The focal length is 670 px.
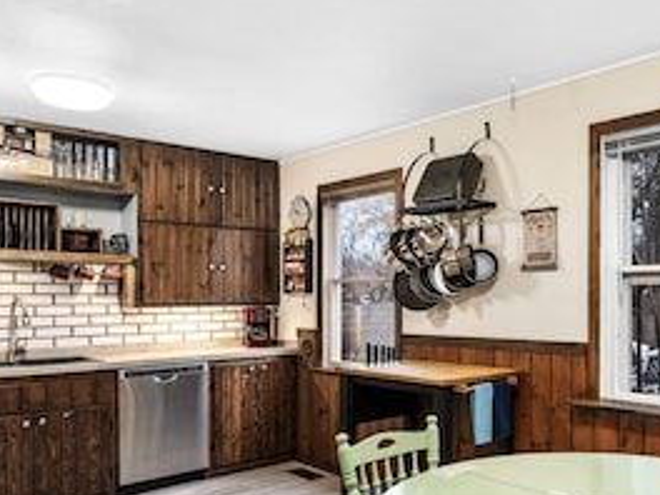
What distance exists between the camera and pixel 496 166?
12.7 ft

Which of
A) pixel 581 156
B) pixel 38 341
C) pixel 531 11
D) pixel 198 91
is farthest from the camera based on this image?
pixel 38 341

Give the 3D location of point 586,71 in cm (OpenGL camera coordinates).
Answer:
(135, 91, -338)

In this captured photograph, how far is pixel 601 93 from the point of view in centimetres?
332

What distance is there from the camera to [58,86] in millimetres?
3493

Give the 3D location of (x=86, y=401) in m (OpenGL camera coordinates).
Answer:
(-1.46, -0.98, -4.50)

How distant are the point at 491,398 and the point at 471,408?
0.14 m

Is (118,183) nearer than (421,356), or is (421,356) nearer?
(421,356)

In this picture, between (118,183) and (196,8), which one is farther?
(118,183)

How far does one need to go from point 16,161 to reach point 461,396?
321 cm

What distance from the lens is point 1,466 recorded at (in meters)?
4.20

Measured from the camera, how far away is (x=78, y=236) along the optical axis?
504 cm

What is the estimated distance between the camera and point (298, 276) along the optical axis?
5474 millimetres

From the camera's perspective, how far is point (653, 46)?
9.84ft

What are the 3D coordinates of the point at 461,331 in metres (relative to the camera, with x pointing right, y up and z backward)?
(0.83, -0.52, -4.03)

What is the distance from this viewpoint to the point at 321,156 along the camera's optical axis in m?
5.35

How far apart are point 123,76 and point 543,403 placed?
9.20 feet

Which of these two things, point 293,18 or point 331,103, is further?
point 331,103

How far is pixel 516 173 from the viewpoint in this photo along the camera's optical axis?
3.75m

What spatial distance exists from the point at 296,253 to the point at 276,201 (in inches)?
21.6

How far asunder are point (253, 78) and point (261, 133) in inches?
48.0

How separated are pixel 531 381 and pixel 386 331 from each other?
1405 mm

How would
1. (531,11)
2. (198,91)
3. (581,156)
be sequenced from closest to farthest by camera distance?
(531,11) < (581,156) < (198,91)
